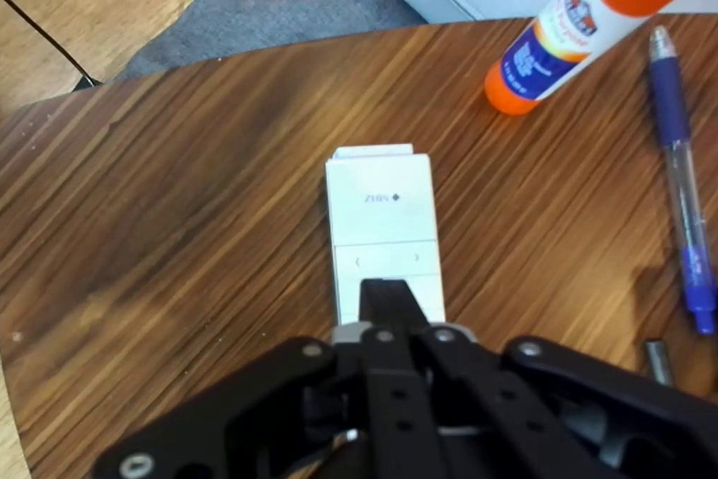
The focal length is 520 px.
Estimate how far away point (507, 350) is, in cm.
12.1
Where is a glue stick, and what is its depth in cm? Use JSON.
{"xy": [542, 59], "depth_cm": 19.5}
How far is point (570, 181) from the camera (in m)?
0.23
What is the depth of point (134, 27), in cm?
123.8
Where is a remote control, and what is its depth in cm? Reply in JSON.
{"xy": [384, 226], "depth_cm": 21.2}
